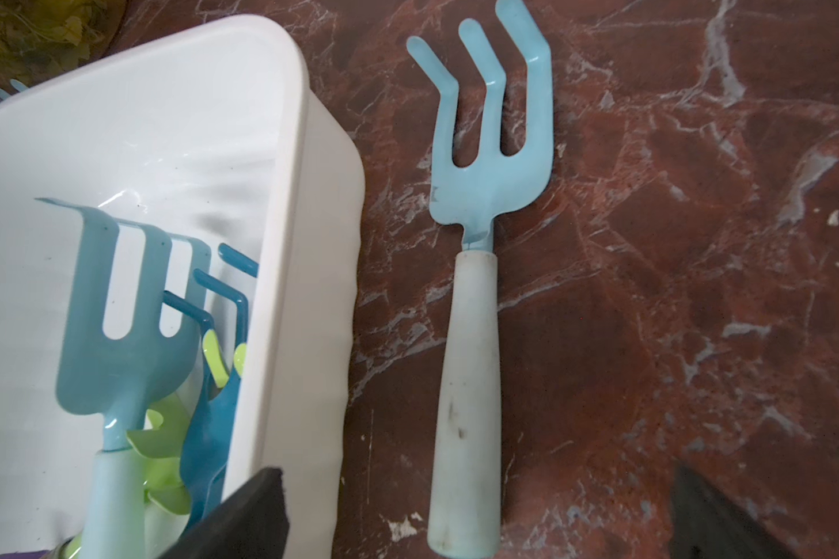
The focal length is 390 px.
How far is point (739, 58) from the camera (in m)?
0.16
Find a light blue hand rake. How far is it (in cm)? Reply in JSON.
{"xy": [487, 189], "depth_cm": 17.6}
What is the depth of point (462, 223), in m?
0.18
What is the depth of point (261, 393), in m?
0.11
